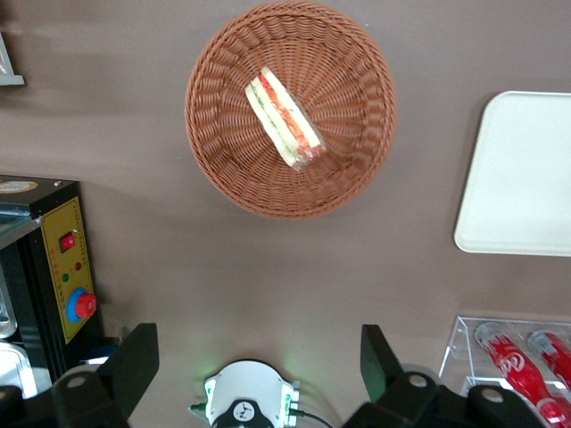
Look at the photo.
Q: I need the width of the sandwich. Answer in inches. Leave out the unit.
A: 2.1
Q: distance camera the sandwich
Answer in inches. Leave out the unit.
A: 17.2
